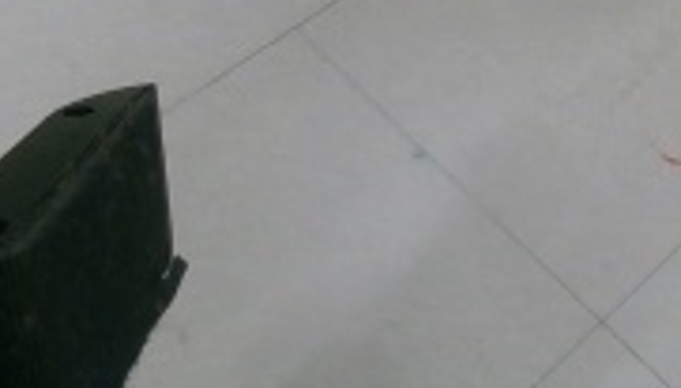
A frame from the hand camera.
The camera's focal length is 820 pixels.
| point x=509, y=378 range from camera (centimeters) | 15 |
| nearest to cam (point x=54, y=288|point x=430, y=258) | point x=54, y=288 |
| viewer distance to point x=483, y=374 (centimeters) | 15 |
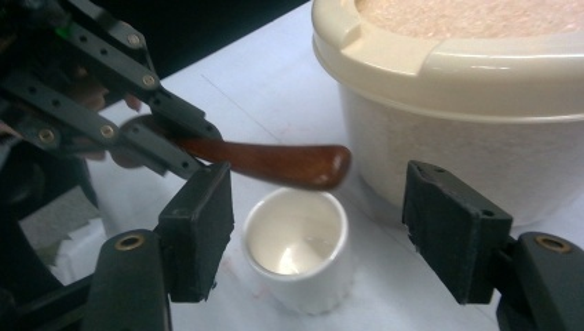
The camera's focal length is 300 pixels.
| point x=135, y=157 range from camera (centimeters) | 14 |
| nearest to cam (point x=446, y=218|point x=426, y=155) | point x=446, y=218 |
| viewer distance to point x=514, y=294 (centimeters) | 6 |
